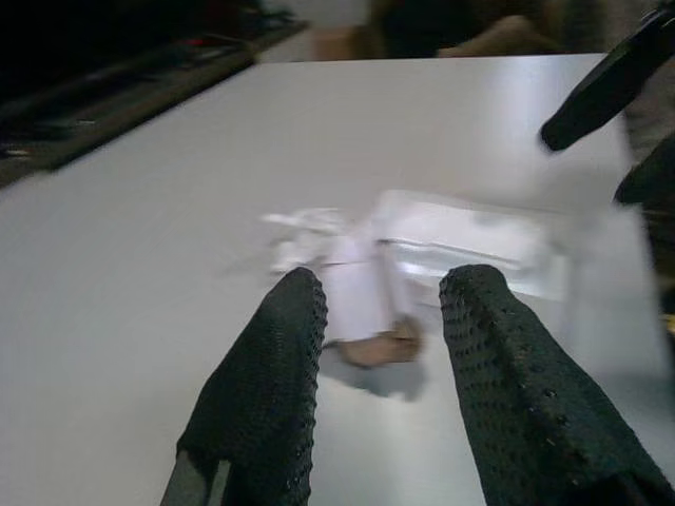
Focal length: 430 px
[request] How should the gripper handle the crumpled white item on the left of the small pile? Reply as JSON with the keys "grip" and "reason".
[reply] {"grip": "gentle pinch", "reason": "it looks thin and light, so it could tear or be crushed"}
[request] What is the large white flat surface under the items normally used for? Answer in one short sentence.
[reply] It is a tabletop, used for putting things on.
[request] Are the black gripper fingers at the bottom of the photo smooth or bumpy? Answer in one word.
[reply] Bumpy
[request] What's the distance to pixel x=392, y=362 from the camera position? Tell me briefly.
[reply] Maybe 0.273 m.
